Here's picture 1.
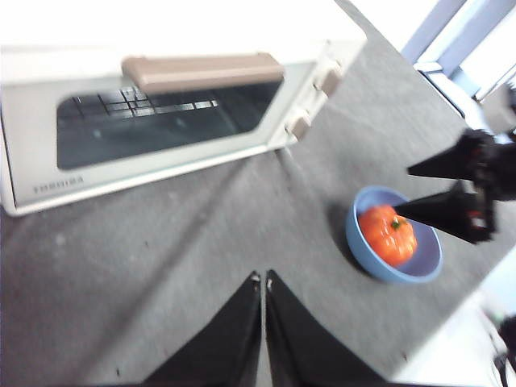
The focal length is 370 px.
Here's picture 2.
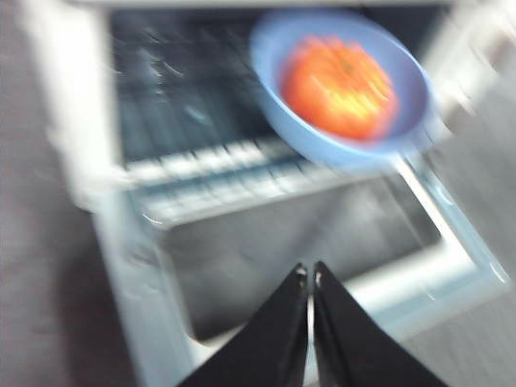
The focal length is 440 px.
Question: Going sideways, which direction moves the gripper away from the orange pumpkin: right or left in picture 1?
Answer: left

